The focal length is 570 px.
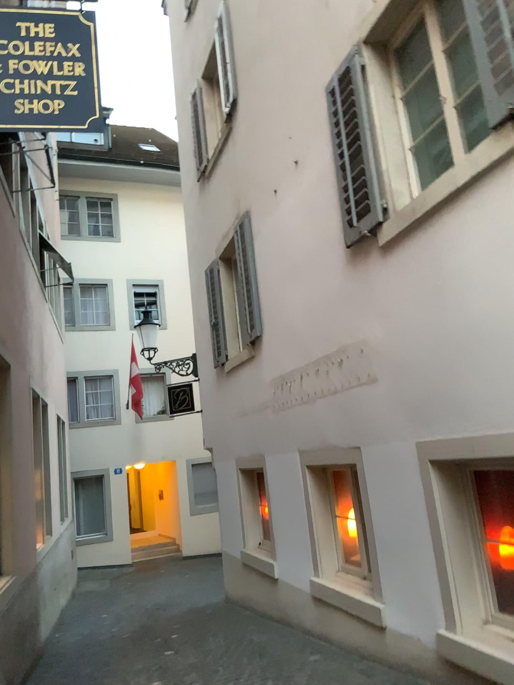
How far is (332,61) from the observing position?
4.58m

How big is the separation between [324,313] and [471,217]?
1872mm

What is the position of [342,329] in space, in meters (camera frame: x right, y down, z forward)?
(0.70, -0.05, 4.61)

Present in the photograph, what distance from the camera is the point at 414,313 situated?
370 cm

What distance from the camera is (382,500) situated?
13.8 feet

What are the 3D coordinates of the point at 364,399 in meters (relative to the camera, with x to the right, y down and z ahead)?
(0.84, 0.49, 4.41)

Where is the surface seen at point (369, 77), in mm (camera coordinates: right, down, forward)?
(827, -1875, 4160)

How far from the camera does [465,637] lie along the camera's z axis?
341 cm

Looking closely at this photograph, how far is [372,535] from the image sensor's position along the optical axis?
4.41 m

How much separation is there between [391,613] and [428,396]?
1698 mm

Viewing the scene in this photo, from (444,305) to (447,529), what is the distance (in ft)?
4.62

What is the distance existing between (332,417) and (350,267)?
4.28ft

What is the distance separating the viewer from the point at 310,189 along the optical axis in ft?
16.4

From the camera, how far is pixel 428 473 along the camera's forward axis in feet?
11.9

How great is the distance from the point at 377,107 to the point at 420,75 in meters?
0.35

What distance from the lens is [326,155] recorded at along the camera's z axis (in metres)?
4.69

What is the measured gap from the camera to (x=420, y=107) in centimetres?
396
